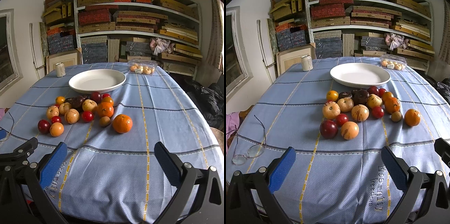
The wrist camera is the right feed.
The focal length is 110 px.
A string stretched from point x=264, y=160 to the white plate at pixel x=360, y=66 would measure 568 millimeters.
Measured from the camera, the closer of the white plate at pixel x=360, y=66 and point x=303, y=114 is point x=303, y=114.
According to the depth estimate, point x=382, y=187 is 137 millimeters from the camera.
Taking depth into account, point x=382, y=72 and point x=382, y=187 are 467 millimeters apart.
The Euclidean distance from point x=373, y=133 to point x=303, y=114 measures 200 millimeters.
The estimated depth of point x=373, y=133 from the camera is 237 millimeters.
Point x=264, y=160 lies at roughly 192 millimeters from the camera.
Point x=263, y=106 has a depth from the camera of 349 millimeters.
